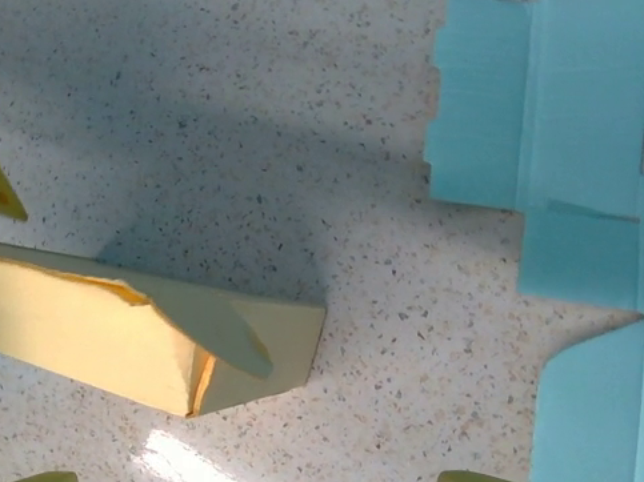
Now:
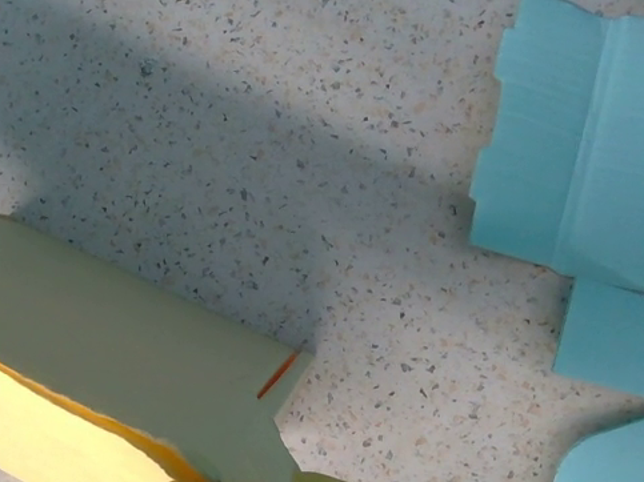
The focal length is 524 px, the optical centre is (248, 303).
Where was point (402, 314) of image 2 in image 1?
[393, 272]
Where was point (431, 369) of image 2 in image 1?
[425, 314]
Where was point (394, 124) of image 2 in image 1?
[368, 122]
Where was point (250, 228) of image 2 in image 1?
[266, 224]
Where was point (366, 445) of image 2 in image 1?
[377, 388]
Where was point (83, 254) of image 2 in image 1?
[147, 265]
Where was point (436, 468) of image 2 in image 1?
[441, 401]
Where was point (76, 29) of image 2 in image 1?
[134, 106]
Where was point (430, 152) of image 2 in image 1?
[399, 137]
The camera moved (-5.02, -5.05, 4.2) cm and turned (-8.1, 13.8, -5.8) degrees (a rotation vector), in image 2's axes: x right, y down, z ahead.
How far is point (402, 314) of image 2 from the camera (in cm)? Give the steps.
Match in image 1: (393, 272)
Lens distortion: small
Without the rotation = (393, 272) rotated by (8.1, -13.8, 5.8) degrees = (271, 207)
Parallax in x = 271 - 402 = -131 px
Pixels from centre = 271 - 248 = 23 px
Depth = (focal length · move right - pixels from centre · move ahead) / parallax = (524 · (-5.02) - 23 · 4.2) / (-131) = (-2630.48 - 96.6) / (-131) = -2727.08 / (-131) = 20.8 cm
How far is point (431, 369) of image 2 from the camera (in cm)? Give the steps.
Match in image 1: (425, 314)
Lens distortion: small
Without the rotation = (425, 314) rotated by (8.1, -13.8, 5.8) degrees = (295, 252)
Parallax in x = 295 - 431 = -136 px
Pixels from centre = 295 - 248 = 47 px
Depth = (focal length · move right - pixels from centre · move ahead) / parallax = (524 · (-5.02) - 47 · 4.2) / (-136) = (-2630.48 - 197.4) / (-136) = -2827.88 / (-136) = 20.8 cm
